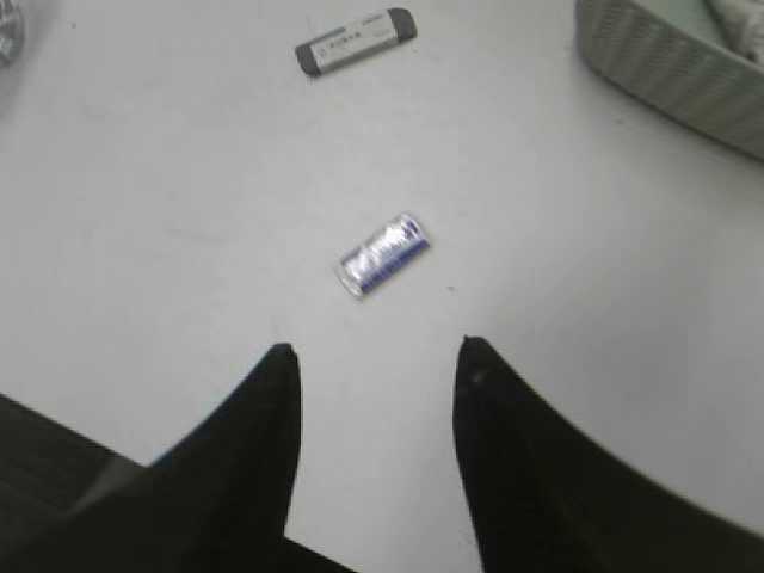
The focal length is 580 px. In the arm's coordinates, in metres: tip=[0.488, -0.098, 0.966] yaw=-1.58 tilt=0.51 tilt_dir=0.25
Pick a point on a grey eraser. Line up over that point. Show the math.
Grey eraser: at (356, 39)
Going straight down, the gripper lands at: (421, 335)
Gap right in the image ~ -0.032 m
Gap up in the image ~ 0.156 m
Image right, in the arm's axes = (cos(yaw), sin(yaw)) = (cos(-1.58), sin(-1.58)) = (-0.009, -1.000)
Image up, in the arm's axes = (-sin(yaw), cos(yaw)) = (1.000, -0.009)
Move = gap right * image right + gap up * image up = -0.032 * (-0.009, -1.000) + 0.156 * (1.000, -0.009) = (0.156, 0.031) m
Target = tip + move = (0.488, -0.098) + (0.156, 0.031) = (0.644, -0.067) m
Distance to move = sqrt(0.156**2 + 0.031**2) = 0.159 m
Lined up to begin with (within 0.02 m)? 0.159 >= 0.02, so no
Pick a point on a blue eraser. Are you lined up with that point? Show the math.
Blue eraser: at (382, 253)
Going straight down, the gripper lands at: (421, 335)
Gap right in the image ~ -0.020 m
Gap up in the image ~ 0.044 m
Image right, in the arm's axes = (cos(yaw), sin(yaw)) = (cos(-1.58), sin(-1.58)) = (-0.009, -1.000)
Image up, in the arm's axes = (-sin(yaw), cos(yaw)) = (1.000, -0.009)
Move = gap right * image right + gap up * image up = -0.020 * (-0.009, -1.000) + 0.044 * (1.000, -0.009) = (0.044, 0.020) m
Target = tip + move = (0.488, -0.098) + (0.044, 0.020) = (0.532, -0.078) m
Distance to move = sqrt(0.044**2 + 0.020**2) = 0.048 m
Lined up (within 0.02 m)? 0.048 >= 0.02, so no
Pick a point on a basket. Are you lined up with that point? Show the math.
Basket: at (669, 61)
Going straight down, the gripper lands at: (421, 335)
Gap right in the image ~ 0.102 m
Gap up in the image ~ 0.112 m
Image right, in the arm's axes = (cos(yaw), sin(yaw)) = (cos(-1.58), sin(-1.58)) = (-0.009, -1.000)
Image up, in the arm's axes = (-sin(yaw), cos(yaw)) = (1.000, -0.009)
Move = gap right * image right + gap up * image up = 0.102 * (-0.009, -1.000) + 0.112 * (1.000, -0.009) = (0.111, -0.103) m
Target = tip + move = (0.488, -0.098) + (0.111, -0.103) = (0.599, -0.201) m
Distance to move = sqrt(0.111**2 + (-0.103)**2) = 0.151 m
Lined up (within 0.02 m)? 0.151 >= 0.02, so no
